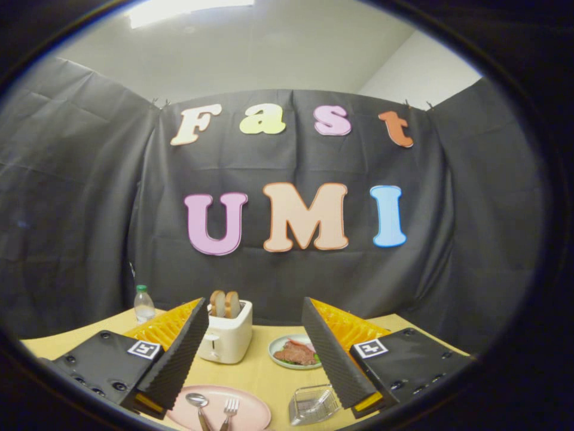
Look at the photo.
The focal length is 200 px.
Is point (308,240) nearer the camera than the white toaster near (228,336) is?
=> no
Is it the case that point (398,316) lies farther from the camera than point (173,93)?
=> no
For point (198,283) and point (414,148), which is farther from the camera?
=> point (414,148)
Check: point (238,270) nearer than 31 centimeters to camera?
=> no
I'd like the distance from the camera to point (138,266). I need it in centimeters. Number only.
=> 74.0
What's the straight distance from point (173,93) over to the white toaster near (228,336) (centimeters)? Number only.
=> 212.4
